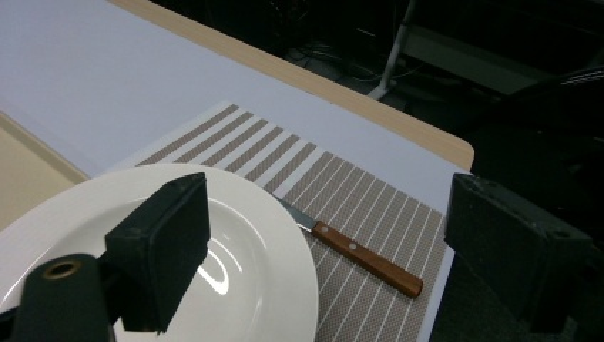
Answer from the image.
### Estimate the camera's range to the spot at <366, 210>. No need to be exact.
Estimated at 30cm.

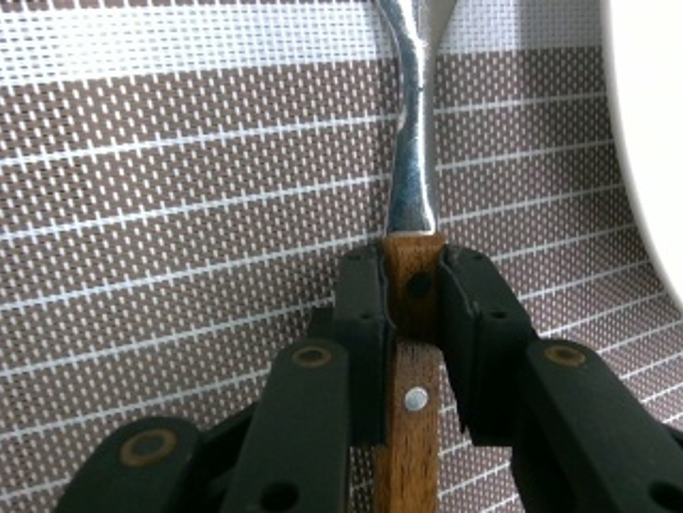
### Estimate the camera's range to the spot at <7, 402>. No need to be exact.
Estimated at 9cm.

